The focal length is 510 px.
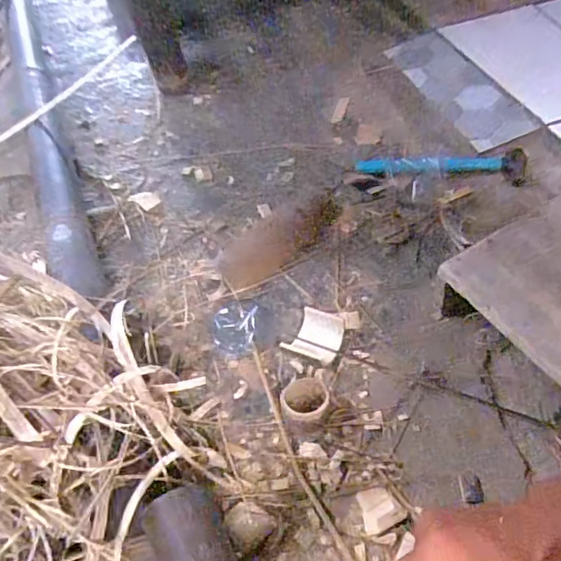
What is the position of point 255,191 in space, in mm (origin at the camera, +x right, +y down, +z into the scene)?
(-42, -152, 914)

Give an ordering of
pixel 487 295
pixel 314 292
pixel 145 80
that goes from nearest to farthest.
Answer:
1. pixel 487 295
2. pixel 314 292
3. pixel 145 80

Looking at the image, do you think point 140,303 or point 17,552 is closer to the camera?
point 17,552

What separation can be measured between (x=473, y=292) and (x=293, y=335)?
0.255 metres

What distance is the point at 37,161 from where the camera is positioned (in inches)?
37.90

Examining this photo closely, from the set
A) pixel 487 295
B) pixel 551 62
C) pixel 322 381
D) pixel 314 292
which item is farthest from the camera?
pixel 551 62

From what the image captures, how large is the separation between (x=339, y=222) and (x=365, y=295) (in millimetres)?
149

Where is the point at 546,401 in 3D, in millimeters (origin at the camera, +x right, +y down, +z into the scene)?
(322, 146, 582)

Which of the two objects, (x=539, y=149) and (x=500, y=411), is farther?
(x=539, y=149)

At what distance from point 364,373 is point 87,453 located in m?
0.342

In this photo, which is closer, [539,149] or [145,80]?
[539,149]

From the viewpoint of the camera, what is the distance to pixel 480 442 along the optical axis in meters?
0.565

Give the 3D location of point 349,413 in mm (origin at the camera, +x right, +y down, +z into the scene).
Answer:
(87, 168, 622)

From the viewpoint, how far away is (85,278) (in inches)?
30.91

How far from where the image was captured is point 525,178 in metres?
0.800

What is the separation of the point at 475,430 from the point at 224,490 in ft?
0.997

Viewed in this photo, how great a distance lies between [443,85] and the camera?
0.947 metres

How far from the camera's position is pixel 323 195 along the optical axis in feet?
2.836

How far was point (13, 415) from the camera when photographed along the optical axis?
18.52 inches

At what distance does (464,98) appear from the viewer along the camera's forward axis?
0.919 m

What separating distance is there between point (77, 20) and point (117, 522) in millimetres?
1279

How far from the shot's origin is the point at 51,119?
1098mm

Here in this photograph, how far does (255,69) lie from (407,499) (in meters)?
0.852
